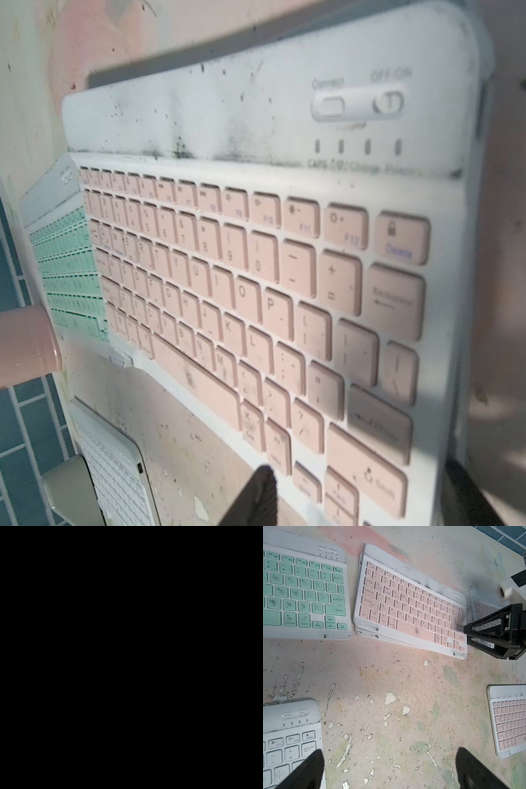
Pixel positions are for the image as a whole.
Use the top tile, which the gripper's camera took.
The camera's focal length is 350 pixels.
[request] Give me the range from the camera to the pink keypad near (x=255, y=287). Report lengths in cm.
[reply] 12.4cm
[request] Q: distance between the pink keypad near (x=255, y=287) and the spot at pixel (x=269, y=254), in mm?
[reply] 15mm
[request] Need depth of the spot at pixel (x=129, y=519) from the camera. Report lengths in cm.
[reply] 43.7cm
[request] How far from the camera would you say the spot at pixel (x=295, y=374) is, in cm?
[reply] 11.5cm
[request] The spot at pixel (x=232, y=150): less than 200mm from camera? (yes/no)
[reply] yes
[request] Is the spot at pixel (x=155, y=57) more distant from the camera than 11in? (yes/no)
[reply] no
